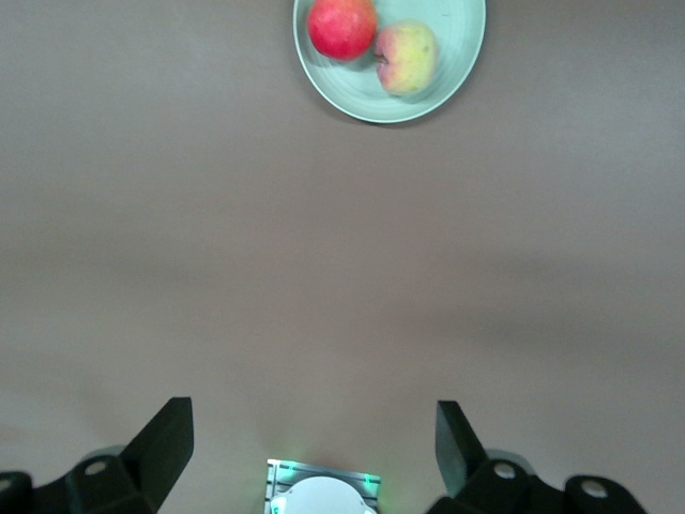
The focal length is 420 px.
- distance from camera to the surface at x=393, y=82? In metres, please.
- 0.473 metres.
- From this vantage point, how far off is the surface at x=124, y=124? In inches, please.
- 22.3 inches.
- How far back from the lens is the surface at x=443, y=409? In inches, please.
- 5.5 inches.
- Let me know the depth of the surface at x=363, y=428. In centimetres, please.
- 68.5 centimetres.
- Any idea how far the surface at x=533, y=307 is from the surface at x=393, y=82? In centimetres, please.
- 37.4 centimetres.
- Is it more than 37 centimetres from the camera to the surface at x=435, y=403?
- Yes.
